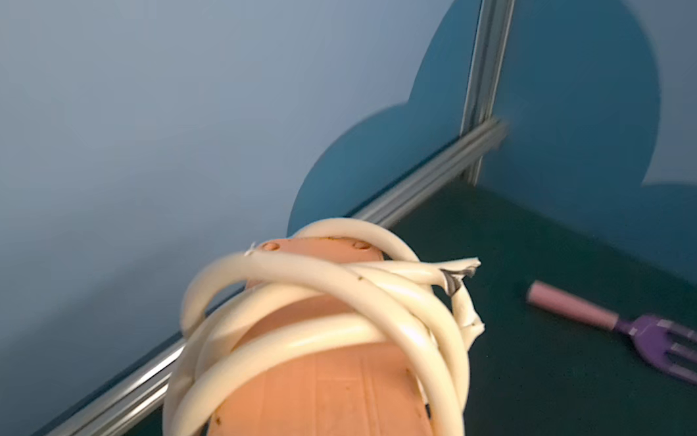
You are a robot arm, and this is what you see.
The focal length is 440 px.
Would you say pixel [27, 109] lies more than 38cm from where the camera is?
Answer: No.
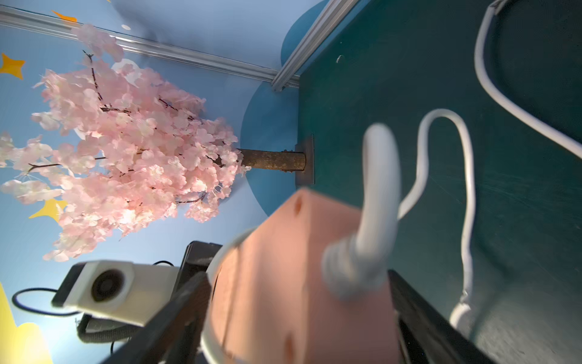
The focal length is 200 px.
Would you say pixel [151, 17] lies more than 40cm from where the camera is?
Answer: Yes.
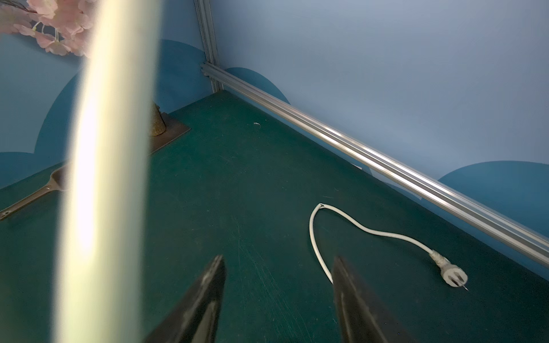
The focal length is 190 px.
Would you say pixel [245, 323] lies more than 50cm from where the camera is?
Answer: No.
